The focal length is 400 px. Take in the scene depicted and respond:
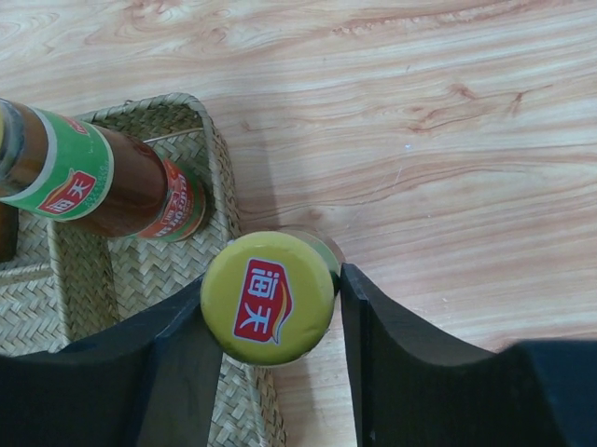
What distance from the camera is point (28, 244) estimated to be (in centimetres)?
29.7

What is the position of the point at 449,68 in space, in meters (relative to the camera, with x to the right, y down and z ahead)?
(0.111, -0.114, 0.291)

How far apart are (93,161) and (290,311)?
10.4 centimetres

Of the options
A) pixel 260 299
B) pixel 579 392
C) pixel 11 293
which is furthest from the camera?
pixel 11 293

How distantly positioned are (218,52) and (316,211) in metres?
0.143

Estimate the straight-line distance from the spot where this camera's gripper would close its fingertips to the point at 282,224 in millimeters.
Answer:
140

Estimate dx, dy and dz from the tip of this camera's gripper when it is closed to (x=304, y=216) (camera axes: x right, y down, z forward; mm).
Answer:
(9, -24, 138)

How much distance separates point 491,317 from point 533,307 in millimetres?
29

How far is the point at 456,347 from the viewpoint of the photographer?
73mm

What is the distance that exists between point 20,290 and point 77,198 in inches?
7.65

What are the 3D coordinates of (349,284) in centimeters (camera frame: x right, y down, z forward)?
(1.6, 1.9, 12.2)

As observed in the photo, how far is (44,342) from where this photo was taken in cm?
28.9

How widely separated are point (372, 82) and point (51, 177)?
0.228m

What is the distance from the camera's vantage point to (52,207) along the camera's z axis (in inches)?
5.82

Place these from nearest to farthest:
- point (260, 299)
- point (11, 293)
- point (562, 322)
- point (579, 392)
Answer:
point (579, 392) < point (260, 299) < point (562, 322) < point (11, 293)

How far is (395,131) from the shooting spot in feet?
0.949

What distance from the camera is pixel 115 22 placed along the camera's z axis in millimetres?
310

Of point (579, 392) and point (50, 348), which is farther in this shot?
point (50, 348)

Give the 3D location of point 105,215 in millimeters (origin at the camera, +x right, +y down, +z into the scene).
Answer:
(-84, -3, 174)

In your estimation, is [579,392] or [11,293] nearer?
[579,392]

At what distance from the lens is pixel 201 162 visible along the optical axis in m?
0.293

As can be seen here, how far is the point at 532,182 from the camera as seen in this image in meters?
0.280

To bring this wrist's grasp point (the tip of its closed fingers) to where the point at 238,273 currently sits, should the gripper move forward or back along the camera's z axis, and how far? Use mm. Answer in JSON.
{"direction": "back", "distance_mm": 49}

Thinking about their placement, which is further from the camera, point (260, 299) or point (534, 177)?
point (534, 177)

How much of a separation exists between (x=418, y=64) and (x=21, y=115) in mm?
257

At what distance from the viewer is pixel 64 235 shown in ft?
0.796

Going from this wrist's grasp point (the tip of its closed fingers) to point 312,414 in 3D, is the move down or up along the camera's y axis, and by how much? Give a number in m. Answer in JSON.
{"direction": "down", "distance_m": 0.113}
